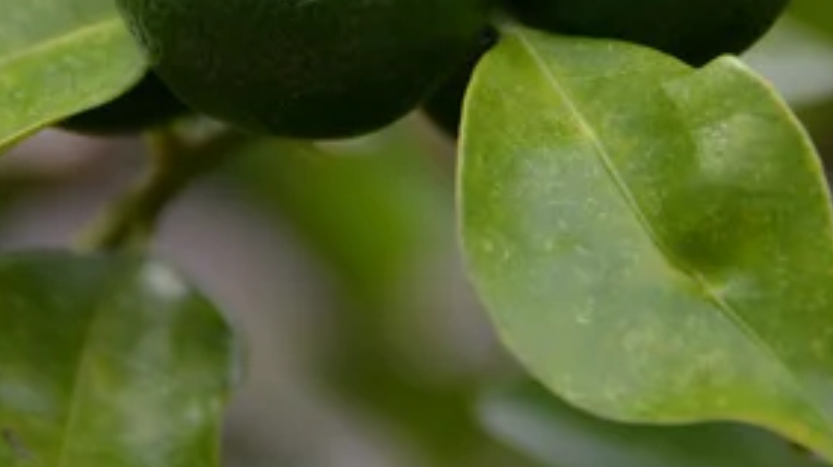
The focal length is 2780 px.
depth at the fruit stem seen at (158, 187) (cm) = 26.1
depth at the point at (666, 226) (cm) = 20.3
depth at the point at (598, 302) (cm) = 19.8
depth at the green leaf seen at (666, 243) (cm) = 20.2
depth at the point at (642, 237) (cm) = 20.3
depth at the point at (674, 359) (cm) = 19.3
